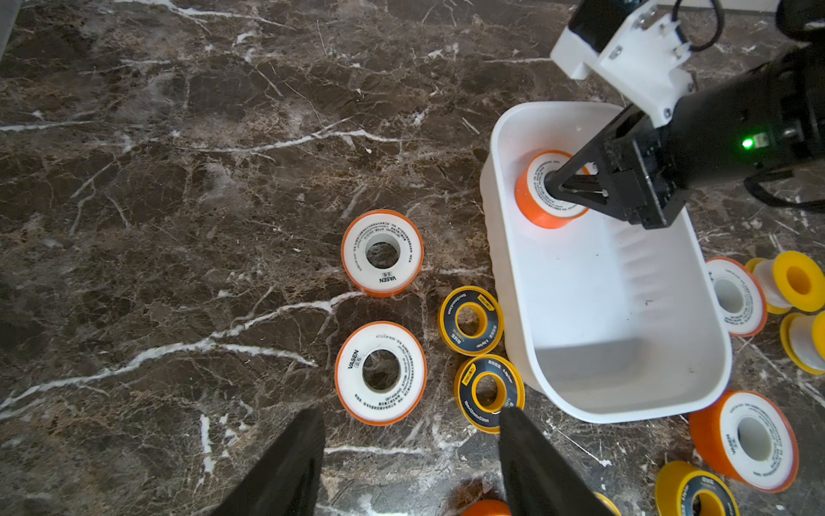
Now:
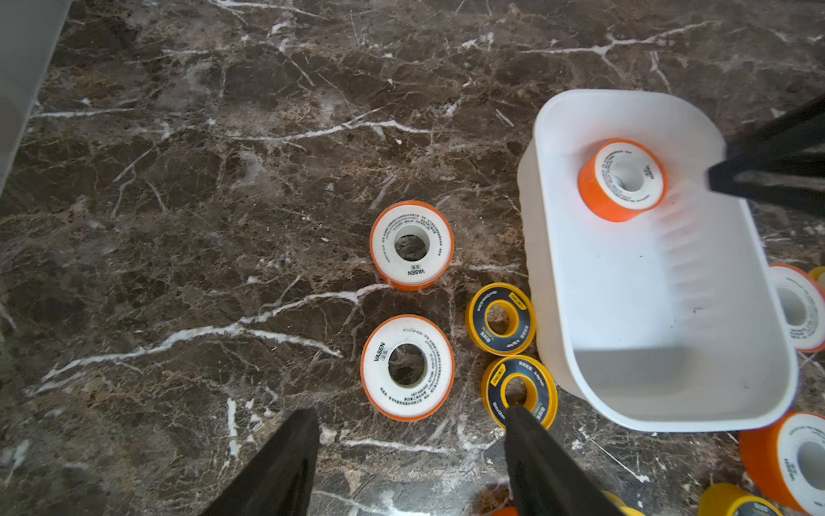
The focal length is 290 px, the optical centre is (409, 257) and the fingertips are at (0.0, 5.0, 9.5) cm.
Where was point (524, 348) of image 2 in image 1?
[493, 347]
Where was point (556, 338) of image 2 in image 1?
[519, 338]
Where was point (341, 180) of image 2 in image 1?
[312, 190]
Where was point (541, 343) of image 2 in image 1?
[508, 342]
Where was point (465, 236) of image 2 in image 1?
[435, 241]
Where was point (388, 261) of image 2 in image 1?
[360, 270]
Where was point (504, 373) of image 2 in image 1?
[475, 373]
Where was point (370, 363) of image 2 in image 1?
[344, 370]
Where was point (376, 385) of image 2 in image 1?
[351, 392]
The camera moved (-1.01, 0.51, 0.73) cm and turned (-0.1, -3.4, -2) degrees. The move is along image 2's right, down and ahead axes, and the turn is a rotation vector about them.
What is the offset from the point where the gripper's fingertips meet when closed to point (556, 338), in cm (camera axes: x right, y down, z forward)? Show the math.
In image 1: (519, 338)
Lens distortion: small
Corrected for the turn = (519, 338) rotated by (0.1, 3.4, 2) degrees = (536, 344)
Parallax in x = 536 - 556 = -20 px
Pixels from centre = 536 - 409 = 127 px
Depth = (focal length * move right - pixels from centre * move ahead) / parallax = (290 * (-1.01) - 127 * 0.73) / (-20) = (-292.9 - 92.71) / (-20) = -385.61 / (-20) = 19.3 cm
Right of the camera: about 9.8 cm
Down from the camera: about 5.0 cm
Offset = (right, down, depth) - fingertips = (9.8, 5.0, 19.3) - (0.0, 5.0, 9.5) = (9.8, 0.0, 9.8) cm
Between the fingers? no
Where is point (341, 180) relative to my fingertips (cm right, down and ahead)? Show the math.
In image 1: (312, 190)
Lens distortion: small
Corrected for the turn = (312, 190) rotated by (0.1, 3.4, 2) degrees = (333, 188)
Parallax in x = 333 - 341 = -8 px, too small to triangulate
Depth: about 28.2 cm
Right of the camera: about -6.6 cm
Down from the camera: about -7.0 cm
Offset = (right, down, depth) - fingertips = (-6.6, -7.0, 28.2) - (0.0, 5.0, 9.5) = (-6.6, -12.0, 18.7) cm
Between the fingers? no
